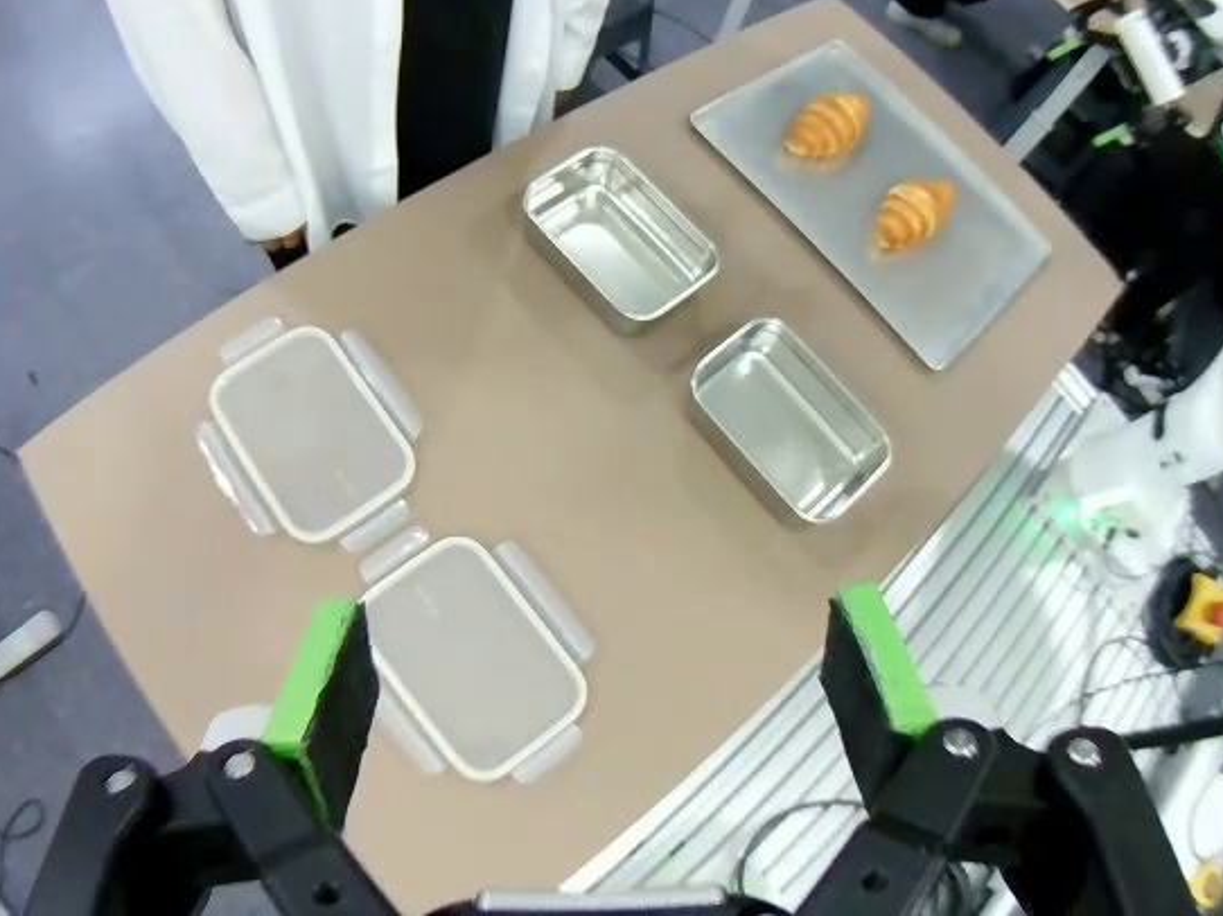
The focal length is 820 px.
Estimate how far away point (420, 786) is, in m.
0.596
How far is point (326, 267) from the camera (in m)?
0.762
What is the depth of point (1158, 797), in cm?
79.0
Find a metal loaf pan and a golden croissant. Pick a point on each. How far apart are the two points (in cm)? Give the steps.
Metal loaf pan: at (603, 222), depth ≈ 84.2 cm
Golden croissant: at (829, 127), depth ≈ 91.2 cm
Difference in the image plane ≈ 30.0 cm
Depth difference = 91.2 − 84.2 = 7.0 cm
Straight-line distance = √(difference in the image plane² + depth difference²) = √(30.0² + 7.0²) = 30.8 cm
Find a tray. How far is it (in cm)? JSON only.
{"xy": [939, 294], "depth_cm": 89.1}
